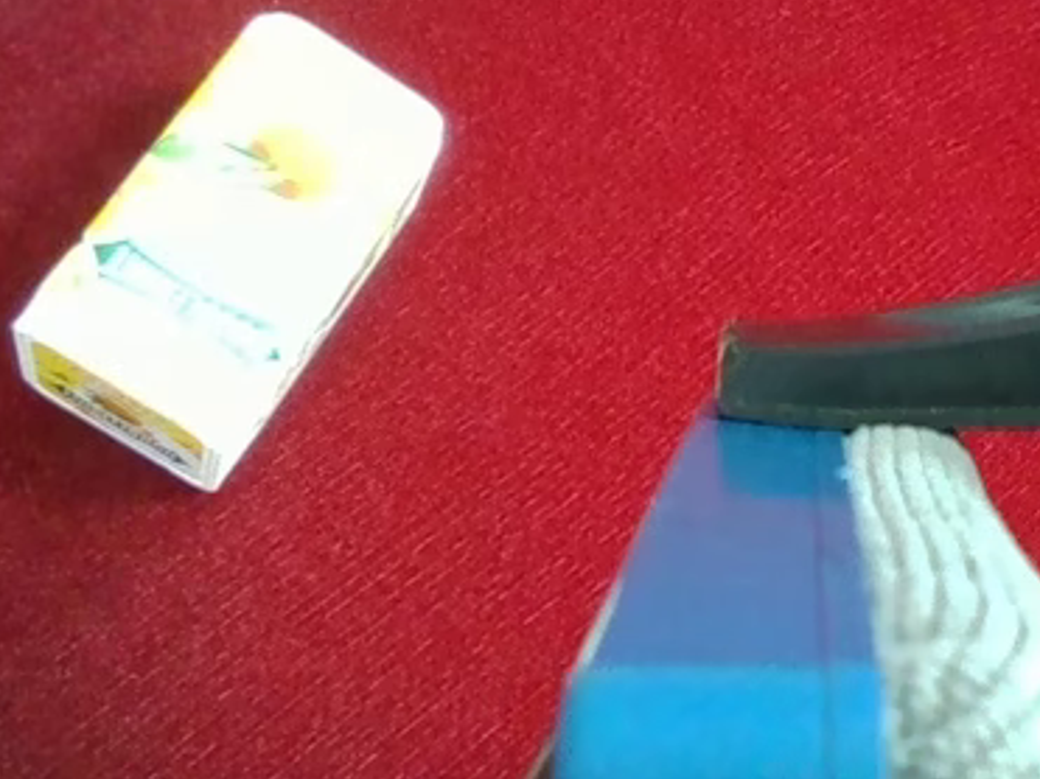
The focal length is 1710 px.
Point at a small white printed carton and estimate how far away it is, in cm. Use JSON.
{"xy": [236, 239], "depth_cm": 30.9}
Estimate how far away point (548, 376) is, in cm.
36.9
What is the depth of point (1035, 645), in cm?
7.8
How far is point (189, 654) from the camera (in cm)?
33.0
